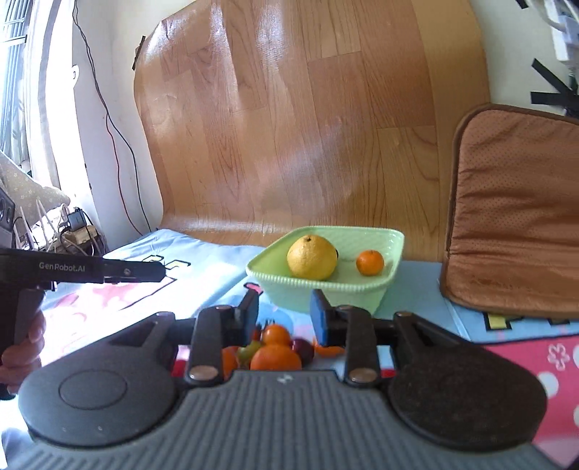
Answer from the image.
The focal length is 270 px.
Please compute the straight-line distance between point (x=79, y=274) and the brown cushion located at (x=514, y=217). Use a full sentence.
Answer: The segment joining point (x=79, y=274) and the brown cushion located at (x=514, y=217) has a length of 0.543m.
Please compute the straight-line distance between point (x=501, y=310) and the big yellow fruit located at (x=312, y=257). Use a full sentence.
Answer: The segment joining point (x=501, y=310) and the big yellow fruit located at (x=312, y=257) has a length of 0.239m.
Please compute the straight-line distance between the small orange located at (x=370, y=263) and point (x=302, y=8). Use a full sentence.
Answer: The segment joining the small orange located at (x=370, y=263) and point (x=302, y=8) has a length of 0.409m.
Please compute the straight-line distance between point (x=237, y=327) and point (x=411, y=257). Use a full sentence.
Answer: The segment joining point (x=237, y=327) and point (x=411, y=257) has a length of 0.370m.
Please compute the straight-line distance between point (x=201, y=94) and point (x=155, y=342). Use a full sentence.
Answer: The segment joining point (x=201, y=94) and point (x=155, y=342) has a length of 0.552m.
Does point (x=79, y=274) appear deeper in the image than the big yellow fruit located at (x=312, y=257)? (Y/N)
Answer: N
